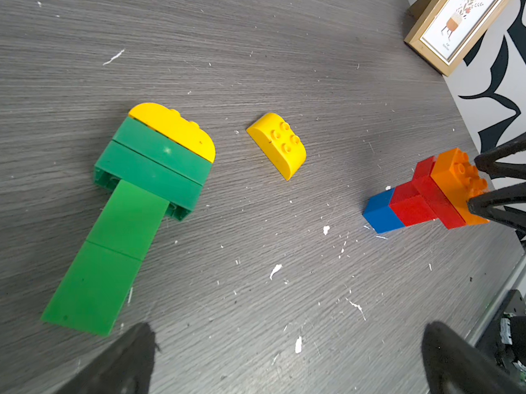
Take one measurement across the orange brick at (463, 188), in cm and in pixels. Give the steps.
True span: about 3.4 cm
Edge pixels: (448, 199), (479, 177)
Span in the image = sqrt((479 - 448)^2 + (199 - 177)^2) = 38 px
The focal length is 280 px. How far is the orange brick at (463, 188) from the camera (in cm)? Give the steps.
Distance from the camera = focal length * true span / span in the image = 280 * 3.4 / 38 = 25.1 cm
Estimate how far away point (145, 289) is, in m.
0.19
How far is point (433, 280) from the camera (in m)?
0.38
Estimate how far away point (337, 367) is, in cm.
25.1
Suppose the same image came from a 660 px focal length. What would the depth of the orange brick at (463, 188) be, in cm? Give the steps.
Distance from the camera = focal length * true span / span in the image = 660 * 3.4 / 38 = 59.1 cm
